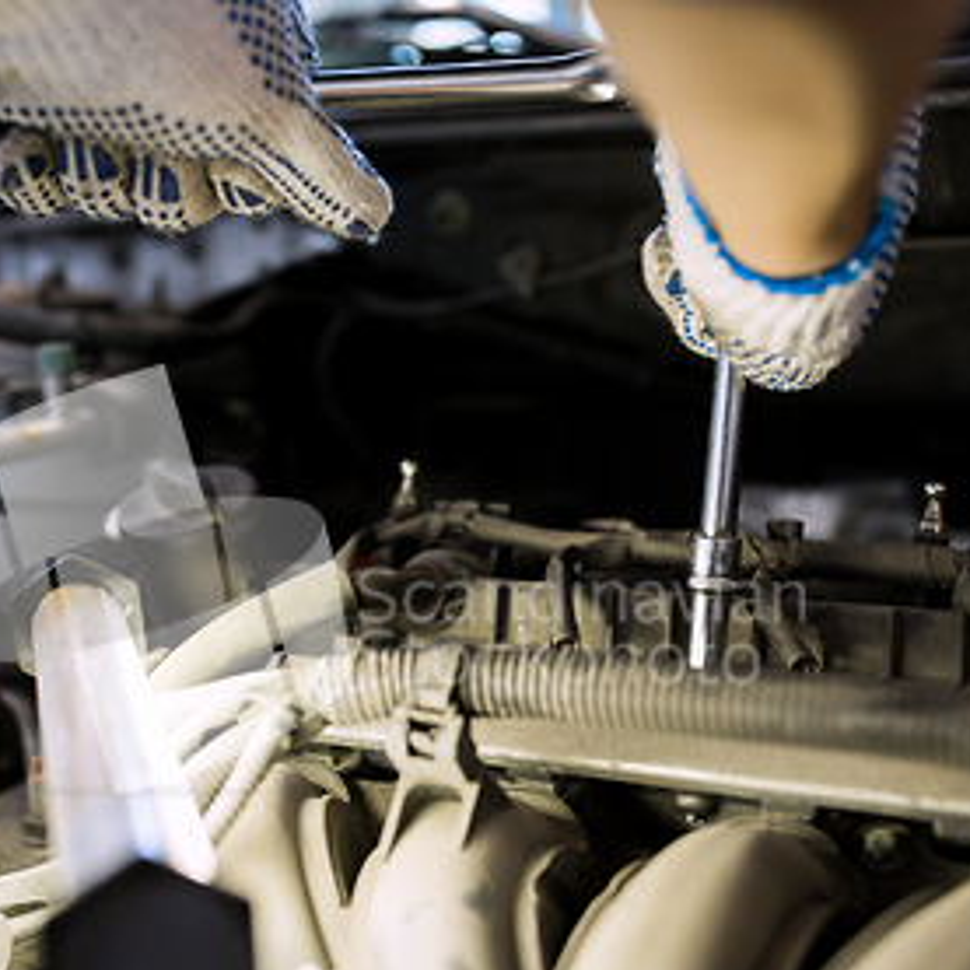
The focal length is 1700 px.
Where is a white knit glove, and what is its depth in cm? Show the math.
Position in the image: (775, 306)
Opposite edges: (660, 302), (894, 260)
Size in pixels = √((894 − 660)² + (302 − 260)²) = 238 px
Physical size ≈ 8.8 cm
Distance = focal length × physical size / size in pixels = 1700 × 8.8 / 238 = 62.9 cm
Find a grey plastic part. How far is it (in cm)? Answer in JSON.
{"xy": [446, 968], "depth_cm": 66.4}
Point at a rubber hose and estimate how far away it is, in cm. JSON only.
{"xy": [719, 705], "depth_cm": 66.4}
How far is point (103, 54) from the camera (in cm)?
71.9
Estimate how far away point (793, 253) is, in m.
0.59
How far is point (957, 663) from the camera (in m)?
0.74
